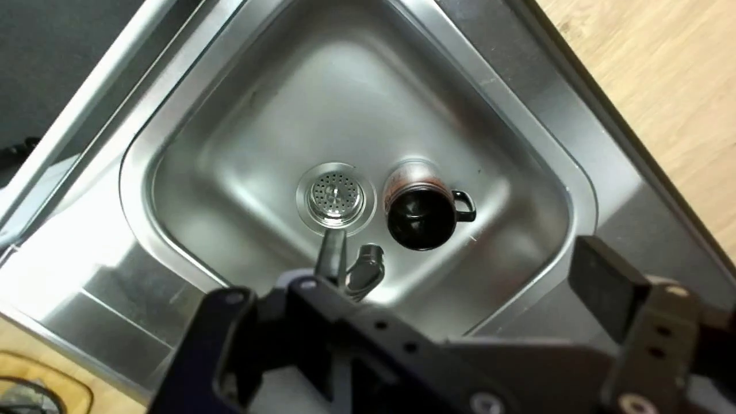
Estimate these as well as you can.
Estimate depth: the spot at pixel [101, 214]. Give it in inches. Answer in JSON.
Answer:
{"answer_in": 17.4}
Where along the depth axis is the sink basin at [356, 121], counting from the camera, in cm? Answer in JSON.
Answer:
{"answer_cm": 57.5}
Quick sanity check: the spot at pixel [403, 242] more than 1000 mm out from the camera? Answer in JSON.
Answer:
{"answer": false}
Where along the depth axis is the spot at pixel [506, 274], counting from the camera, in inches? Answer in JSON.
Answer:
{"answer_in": 23.4}
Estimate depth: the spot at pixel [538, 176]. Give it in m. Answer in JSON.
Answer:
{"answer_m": 0.530}
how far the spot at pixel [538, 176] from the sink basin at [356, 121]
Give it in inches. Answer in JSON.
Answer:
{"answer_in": 9.7}
